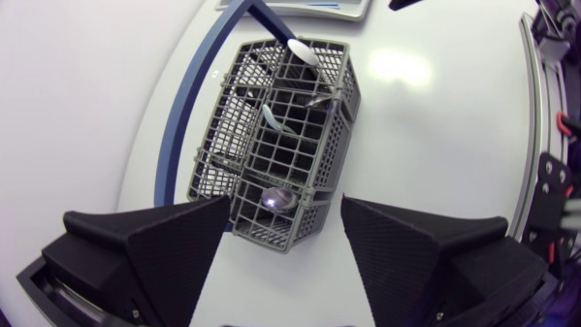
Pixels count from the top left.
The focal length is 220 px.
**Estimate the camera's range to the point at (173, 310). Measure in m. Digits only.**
0.055

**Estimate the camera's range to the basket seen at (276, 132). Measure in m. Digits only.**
0.216

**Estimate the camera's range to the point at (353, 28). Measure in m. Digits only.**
0.322

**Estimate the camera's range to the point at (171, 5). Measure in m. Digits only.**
0.474

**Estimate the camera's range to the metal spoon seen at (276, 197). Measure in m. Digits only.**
0.189

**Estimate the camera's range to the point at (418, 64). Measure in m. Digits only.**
0.270

